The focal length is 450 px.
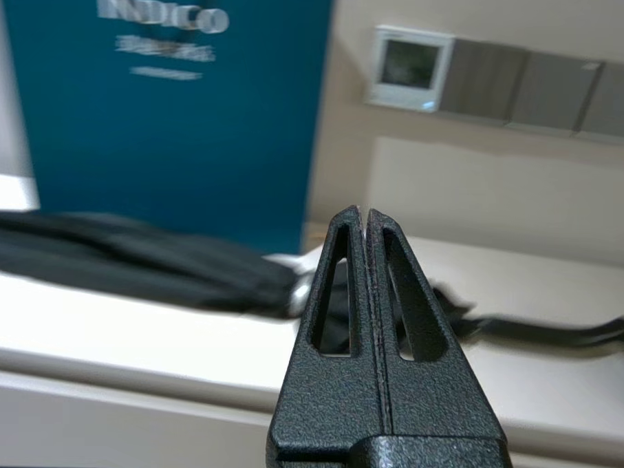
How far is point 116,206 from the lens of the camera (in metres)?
0.525

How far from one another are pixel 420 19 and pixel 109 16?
1.052 feet

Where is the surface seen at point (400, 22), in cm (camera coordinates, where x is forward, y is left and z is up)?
(49.9, -10.0, 23.8)

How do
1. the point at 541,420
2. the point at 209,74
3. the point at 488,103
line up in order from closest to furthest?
the point at 541,420, the point at 209,74, the point at 488,103

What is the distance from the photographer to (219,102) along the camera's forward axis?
0.457m

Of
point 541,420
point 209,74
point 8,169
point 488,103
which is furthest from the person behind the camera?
point 8,169

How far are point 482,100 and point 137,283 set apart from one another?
1.422 ft

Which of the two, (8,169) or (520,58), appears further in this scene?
(8,169)

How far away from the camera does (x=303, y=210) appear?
0.517m

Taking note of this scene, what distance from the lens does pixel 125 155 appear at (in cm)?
49.0

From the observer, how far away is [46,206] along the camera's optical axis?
0.529m

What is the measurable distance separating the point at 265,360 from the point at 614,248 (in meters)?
0.515

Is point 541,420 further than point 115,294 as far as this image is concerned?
No

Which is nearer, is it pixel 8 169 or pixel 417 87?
pixel 417 87

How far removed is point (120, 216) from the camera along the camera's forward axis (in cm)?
53.0

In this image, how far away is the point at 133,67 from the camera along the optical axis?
1.454 feet

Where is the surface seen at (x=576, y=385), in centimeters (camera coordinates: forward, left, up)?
(42.0, -25.7, -14.7)

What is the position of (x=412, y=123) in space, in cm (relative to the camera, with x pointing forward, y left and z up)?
(55.6, -12.6, 13.8)

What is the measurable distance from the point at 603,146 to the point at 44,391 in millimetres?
652

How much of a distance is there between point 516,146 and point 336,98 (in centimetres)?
23.3

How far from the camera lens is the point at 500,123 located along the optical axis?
1.726 feet

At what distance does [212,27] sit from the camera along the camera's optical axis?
16.59 inches

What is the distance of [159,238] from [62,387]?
6.94 inches
